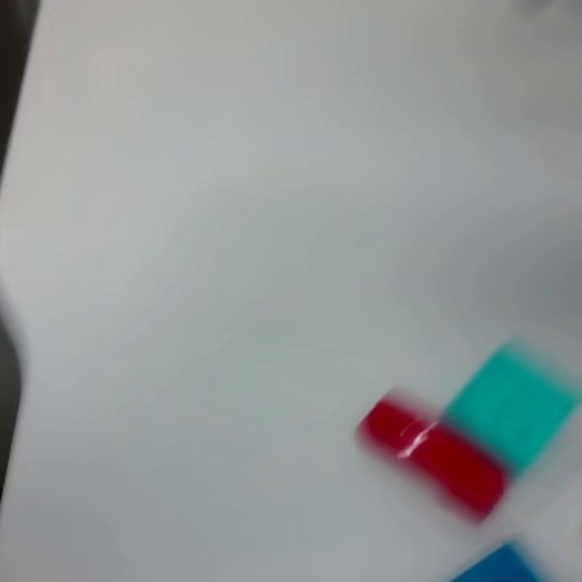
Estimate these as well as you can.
Suppose a coordinate system puts the teal block at column 514, row 406 at a higher x than the small red block at column 426, row 445. Toward which image side, left or right, does x increase?
Answer: Right.
Suppose a bug flipped the camera feed horizontally. Would the small red block at column 426, row 445 then show up to the left or right of the teal block at column 514, row 406?
Answer: Right.
